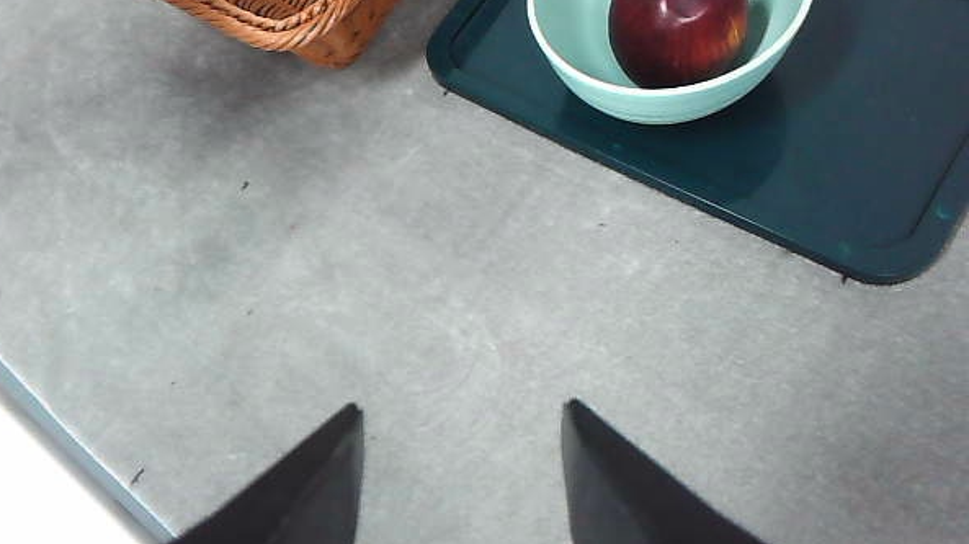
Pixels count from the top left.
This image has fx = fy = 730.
For the jaws to reach the pale green bowl at (577, 23), they need to travel 5.8 cm to the right, 4.4 cm up and 27.5 cm forward.
The lateral shift required before the jaws line up with the plum at (678, 15) is 9.3 cm to the right.
In the eye-in-hand camera, the up/down gap between the gripper's aim and the plum at (678, 15) is 5.1 cm up.
Along where the gripper points, the separation between its tips and the plum at (678, 15) is 22.5 cm.
